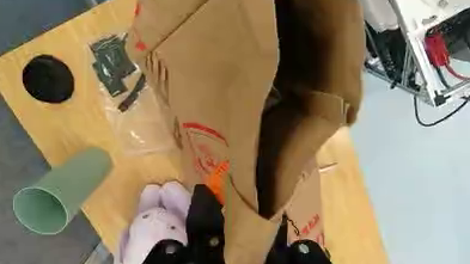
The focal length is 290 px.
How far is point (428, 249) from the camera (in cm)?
143.5
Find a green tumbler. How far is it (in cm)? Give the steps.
Position in the image: (46, 204)
Edge pixels: (52, 170), (78, 210)
Apparent size = √((78 − 52)² + (210 − 170)²) = 48 px
Real size ≈ 7.9 cm
Depth = focal length × real size / apparent size = 290 × 7.9 / 48 = 47.7 cm
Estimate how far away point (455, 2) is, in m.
0.561
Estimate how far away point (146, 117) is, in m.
0.551
